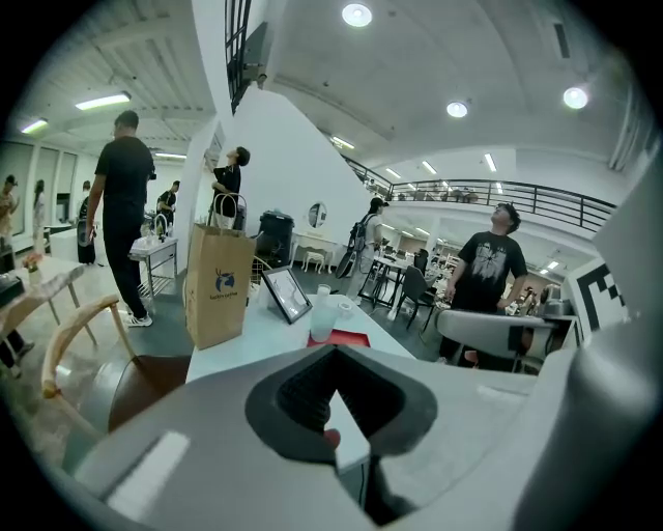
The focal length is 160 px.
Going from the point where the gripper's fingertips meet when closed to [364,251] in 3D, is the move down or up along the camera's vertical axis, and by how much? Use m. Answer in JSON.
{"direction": "up", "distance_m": 0.267}

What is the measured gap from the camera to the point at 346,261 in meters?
2.10

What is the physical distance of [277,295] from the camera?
50.3 cm

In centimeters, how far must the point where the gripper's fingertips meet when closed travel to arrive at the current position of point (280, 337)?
38.0

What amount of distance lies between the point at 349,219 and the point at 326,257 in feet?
3.67

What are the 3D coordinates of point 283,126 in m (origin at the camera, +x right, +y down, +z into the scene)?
(-0.985, -2.797, 2.393)

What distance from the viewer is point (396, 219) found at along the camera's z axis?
512.1cm

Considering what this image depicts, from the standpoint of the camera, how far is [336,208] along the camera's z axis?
3454 mm

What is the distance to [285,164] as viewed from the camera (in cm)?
265.9

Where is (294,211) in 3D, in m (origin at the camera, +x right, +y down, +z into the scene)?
(-0.778, -1.141, 3.014)

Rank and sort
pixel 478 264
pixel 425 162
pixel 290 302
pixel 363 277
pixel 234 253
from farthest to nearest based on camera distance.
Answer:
pixel 425 162 > pixel 363 277 > pixel 478 264 > pixel 290 302 > pixel 234 253

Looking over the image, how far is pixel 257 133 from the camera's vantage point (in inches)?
88.33

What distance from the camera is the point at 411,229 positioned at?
492.6 centimetres

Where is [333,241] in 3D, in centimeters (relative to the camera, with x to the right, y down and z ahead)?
(-0.5, -60.6, 356.4)

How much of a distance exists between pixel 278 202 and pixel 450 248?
16.012 ft

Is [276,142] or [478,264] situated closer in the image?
[478,264]

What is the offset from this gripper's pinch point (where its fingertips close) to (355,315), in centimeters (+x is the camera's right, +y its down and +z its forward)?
(8.9, 15.6, 54.6)

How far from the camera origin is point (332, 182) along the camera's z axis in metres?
3.22

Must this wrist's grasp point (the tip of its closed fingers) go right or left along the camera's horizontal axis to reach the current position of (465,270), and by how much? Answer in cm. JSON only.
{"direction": "right", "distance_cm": 111.8}

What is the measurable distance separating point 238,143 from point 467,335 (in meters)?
3.62

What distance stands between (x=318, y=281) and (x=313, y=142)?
9.461 ft

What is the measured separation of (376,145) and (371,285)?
187.20 inches

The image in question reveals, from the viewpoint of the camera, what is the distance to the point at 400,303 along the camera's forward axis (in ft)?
7.93

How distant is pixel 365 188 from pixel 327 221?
1.37m

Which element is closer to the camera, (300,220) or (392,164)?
(300,220)

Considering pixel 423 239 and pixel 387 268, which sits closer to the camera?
pixel 387 268

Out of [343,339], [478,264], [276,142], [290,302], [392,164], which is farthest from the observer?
[392,164]
